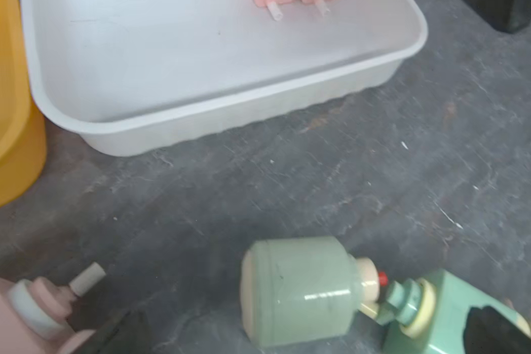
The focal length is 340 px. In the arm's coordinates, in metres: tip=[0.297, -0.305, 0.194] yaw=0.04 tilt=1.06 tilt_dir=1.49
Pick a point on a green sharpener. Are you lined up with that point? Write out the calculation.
Green sharpener: pixel (305, 290)
Going straight down, the gripper lands at: (262, 341)
Gap right in the image ~ 0.021 m
Gap up in the image ~ 0.023 m
Image right, in the arm's axes = (cos(yaw), sin(yaw)) = (cos(0.04), sin(0.04)) = (0.999, 0.040)
Image up, in the arm's axes = (-sin(yaw), cos(yaw)) = (-0.040, 0.999)
Move = gap right * image right + gap up * image up = 0.021 * (0.999, 0.040) + 0.023 * (-0.040, 0.999) = (0.020, 0.024) m
New position = tip + move = (0.297, -0.305) + (0.020, 0.024) = (0.317, -0.281) m
Length of the move = sqrt(0.020**2 + 0.024**2) = 0.031 m
Lined up (within 0.02 m)? 0.031 >= 0.02, so no
